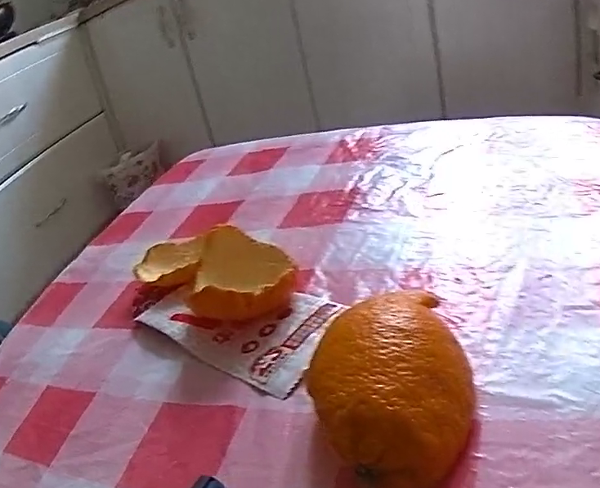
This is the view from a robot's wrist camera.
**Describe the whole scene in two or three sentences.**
A table with a shiny red and white checked covering stands in a kitchen, with light-coloured cupboards and drawers behind it. On the table are an orange citrus fruit and some pieces of peel resting on a white packet or paper with red printing. Bright light reflects off the right side of the table.

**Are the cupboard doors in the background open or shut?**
They look shut.

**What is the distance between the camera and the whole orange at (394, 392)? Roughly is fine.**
168 millimeters.

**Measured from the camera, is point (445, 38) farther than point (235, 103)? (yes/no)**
No.

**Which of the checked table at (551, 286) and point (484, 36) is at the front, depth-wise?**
The checked table at (551, 286).

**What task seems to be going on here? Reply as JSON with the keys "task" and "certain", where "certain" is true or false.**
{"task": "handling fruit or clearing peel from a kitchen table", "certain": false}

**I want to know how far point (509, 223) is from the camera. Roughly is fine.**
302 millimeters.

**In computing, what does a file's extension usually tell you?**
It usually tells you what type of file it is, and so which programs can open it.

